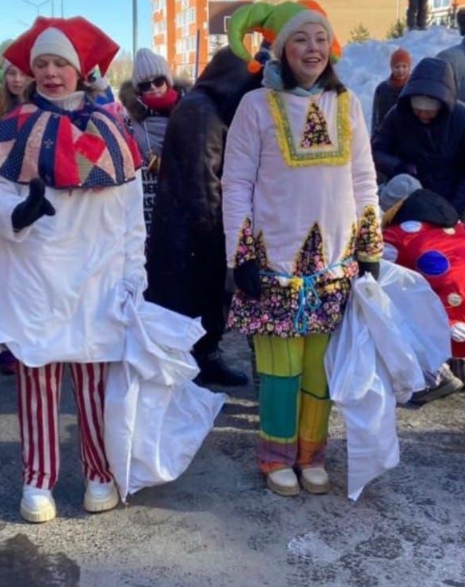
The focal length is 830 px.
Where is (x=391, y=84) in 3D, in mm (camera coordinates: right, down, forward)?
(1355, -1782, 7046)

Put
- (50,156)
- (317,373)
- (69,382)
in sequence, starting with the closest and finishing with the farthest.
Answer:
(50,156) < (317,373) < (69,382)

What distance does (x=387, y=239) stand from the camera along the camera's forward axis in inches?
165

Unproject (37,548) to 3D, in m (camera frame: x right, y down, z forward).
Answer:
(-0.70, 0.91, 2.98)

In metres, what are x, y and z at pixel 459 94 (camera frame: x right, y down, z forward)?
(1.63, -1.43, 5.96)

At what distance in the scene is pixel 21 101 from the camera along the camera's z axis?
3232 mm

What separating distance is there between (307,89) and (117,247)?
0.96 meters

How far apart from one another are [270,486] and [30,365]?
3.74 feet

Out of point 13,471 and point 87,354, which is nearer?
point 87,354

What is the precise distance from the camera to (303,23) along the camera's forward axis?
10.2 ft

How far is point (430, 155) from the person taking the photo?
4771mm

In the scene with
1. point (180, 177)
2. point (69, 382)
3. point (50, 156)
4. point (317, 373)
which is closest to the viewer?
point (50, 156)

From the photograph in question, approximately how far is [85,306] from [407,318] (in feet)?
4.34

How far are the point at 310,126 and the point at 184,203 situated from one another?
3.49 ft

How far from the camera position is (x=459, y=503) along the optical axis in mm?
3359

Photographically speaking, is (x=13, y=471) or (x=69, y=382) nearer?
(x=13, y=471)

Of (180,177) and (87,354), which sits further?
(180,177)

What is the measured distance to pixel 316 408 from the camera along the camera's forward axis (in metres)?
3.43

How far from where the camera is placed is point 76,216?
9.77ft

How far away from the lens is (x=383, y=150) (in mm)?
4972

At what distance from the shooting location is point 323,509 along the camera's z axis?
329cm

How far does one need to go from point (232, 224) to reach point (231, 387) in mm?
1581

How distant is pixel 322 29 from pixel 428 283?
126cm
